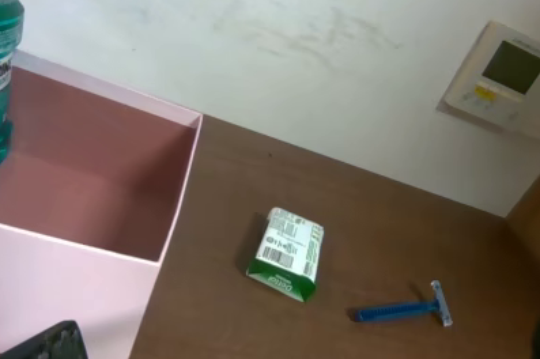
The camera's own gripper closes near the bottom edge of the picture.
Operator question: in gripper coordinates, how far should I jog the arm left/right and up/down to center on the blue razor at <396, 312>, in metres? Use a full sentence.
It's 0.090 m right and 0.203 m down in the gripper's frame.
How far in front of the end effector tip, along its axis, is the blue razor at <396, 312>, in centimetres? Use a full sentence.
The remaining forward travel before the fingers are even with the blue razor at <396, 312> is 24.7 cm.
